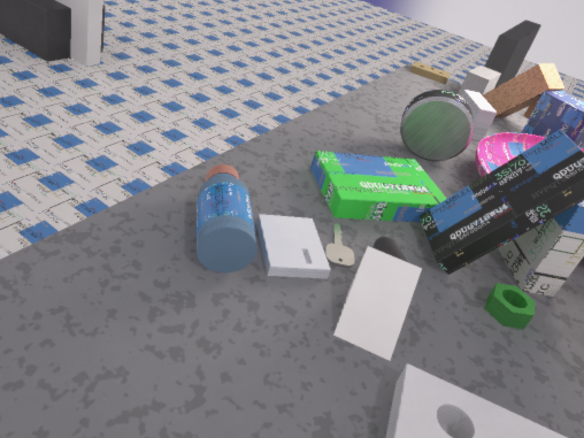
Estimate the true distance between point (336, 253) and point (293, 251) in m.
Roughly 0.04 m
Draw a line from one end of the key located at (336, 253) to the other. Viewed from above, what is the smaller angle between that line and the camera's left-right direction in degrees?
Roughly 87°
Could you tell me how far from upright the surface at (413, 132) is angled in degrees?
Roughly 0°
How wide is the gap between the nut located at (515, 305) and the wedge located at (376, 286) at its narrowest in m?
Roughly 0.08 m
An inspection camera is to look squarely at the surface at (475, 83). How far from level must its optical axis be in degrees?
Roughly 0°
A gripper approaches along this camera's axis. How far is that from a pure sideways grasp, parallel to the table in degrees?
Roughly 36°
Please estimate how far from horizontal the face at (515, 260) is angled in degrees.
Roughly 90°
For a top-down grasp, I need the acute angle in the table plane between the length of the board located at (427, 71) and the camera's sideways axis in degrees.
Roughly 23°
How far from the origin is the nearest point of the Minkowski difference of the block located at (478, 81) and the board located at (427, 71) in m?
Roughly 0.03 m
